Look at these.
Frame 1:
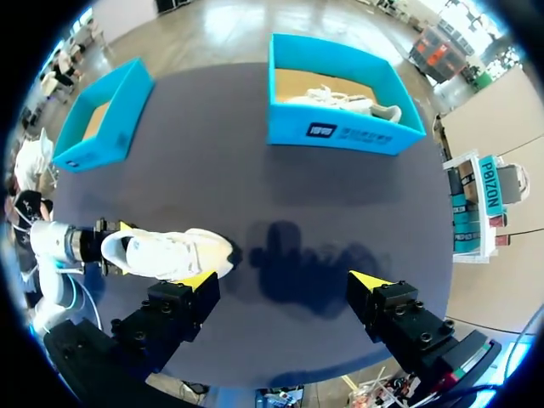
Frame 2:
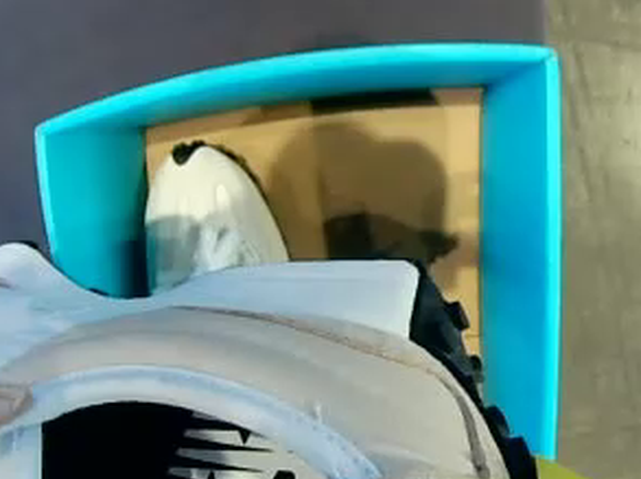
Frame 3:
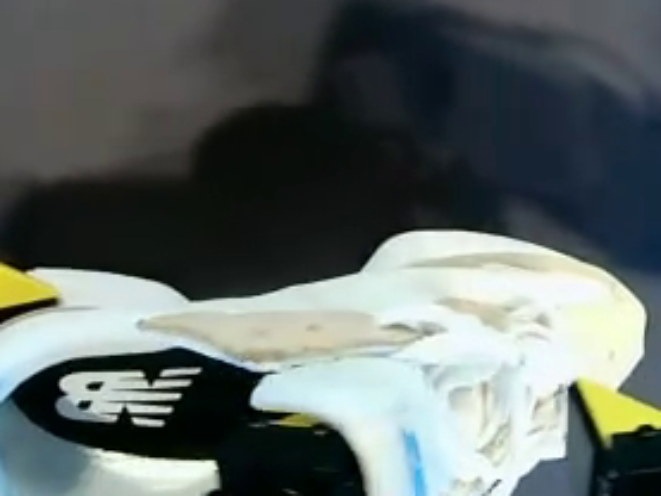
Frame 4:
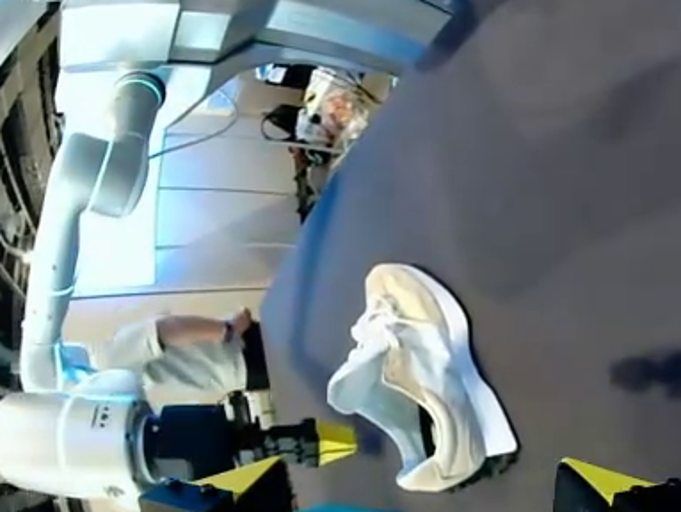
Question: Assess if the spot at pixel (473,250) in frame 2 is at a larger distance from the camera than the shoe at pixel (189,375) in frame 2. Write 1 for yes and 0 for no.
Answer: 1

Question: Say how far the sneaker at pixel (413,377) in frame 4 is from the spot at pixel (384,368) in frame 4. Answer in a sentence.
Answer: The actual distance between the sneaker at pixel (413,377) in frame 4 and the spot at pixel (384,368) in frame 4 is close to 2.9 cm.

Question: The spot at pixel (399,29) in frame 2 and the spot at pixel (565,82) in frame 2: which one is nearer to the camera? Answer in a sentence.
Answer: Of the spot at pixel (399,29) in frame 2 and the spot at pixel (565,82) in frame 2, the camera is closer to the spot at pixel (399,29) in frame 2.

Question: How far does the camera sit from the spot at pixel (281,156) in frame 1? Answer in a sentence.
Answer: The range from the camera to the spot at pixel (281,156) in frame 1 is 39.2 cm.

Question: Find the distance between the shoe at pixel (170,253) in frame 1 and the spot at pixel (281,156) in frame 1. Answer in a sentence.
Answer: The real-world distance between the shoe at pixel (170,253) in frame 1 and the spot at pixel (281,156) in frame 1 is approximately 30.2 cm.

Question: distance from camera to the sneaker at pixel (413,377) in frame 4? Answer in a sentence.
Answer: The camera's distance to the sneaker at pixel (413,377) in frame 4 comes out to 33.4 cm.

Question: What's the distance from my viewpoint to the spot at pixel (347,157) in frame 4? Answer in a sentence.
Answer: As far as I can tell, the spot at pixel (347,157) in frame 4 is 70.7 cm from the camera.

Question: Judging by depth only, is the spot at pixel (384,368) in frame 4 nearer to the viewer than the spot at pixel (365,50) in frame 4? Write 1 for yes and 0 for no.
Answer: 1

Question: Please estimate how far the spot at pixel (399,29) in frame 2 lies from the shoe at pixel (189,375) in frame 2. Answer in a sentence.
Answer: The real-world distance between the spot at pixel (399,29) in frame 2 and the shoe at pixel (189,375) in frame 2 is approximately 32.0 cm.

